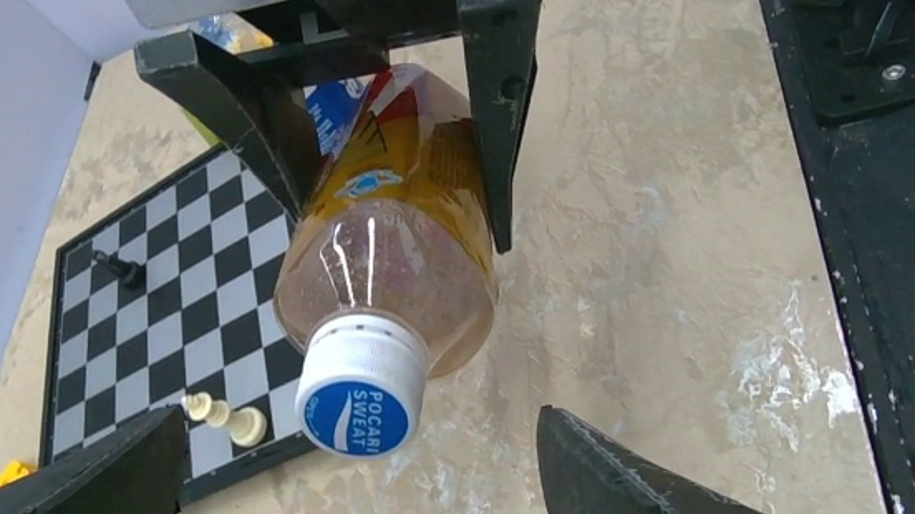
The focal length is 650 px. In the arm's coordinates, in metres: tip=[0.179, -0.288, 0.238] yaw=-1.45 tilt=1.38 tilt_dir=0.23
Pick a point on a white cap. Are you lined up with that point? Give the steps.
White cap: pixel (360, 390)
Where the gripper would land if lowered straight down: (366, 430)
Offset right in the picture ≈ 0.003 m
Offset up in the picture ≈ 0.007 m
Picture right, in the arm's axes = (cos(yaw), sin(yaw)) = (cos(-1.45), sin(-1.45)) = (0.121, -0.993)
Picture up, in the arm's axes = (-sin(yaw), cos(yaw)) = (0.993, 0.121)
Move = offset right * picture right + offset up * picture up = 0.003 * (0.121, -0.993) + 0.007 * (0.993, 0.121) = (0.007, -0.002) m
Target = tip + move = (0.179, -0.288) + (0.007, -0.002) = (0.186, -0.290) m
Distance to move = sqrt(0.007^2 + (-0.002)^2) = 0.007 m
Lined up (within 0.02 m)? 0.007 < 0.02, so yes
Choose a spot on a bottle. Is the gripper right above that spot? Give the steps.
Bottle: pixel (387, 289)
Where the gripper would land if lowered straight down: (366, 430)
Offset right in the picture ≈ 0.006 m
Offset up in the picture ≈ 0.036 m
Picture right, in the arm's axes = (cos(yaw), sin(yaw)) = (cos(-1.45), sin(-1.45)) = (0.121, -0.993)
Picture up, in the arm's axes = (-sin(yaw), cos(yaw)) = (0.993, 0.121)
Move = offset right * picture right + offset up * picture up = 0.006 * (0.121, -0.993) + 0.036 * (0.993, 0.121) = (0.036, -0.002) m
Target = tip + move = (0.179, -0.288) + (0.036, -0.002) = (0.215, -0.290) m
Distance to move = sqrt(0.036^2 + (-0.002)^2) = 0.036 m
Lined up (within 0.02 m)? 0.036 >= 0.02, so no
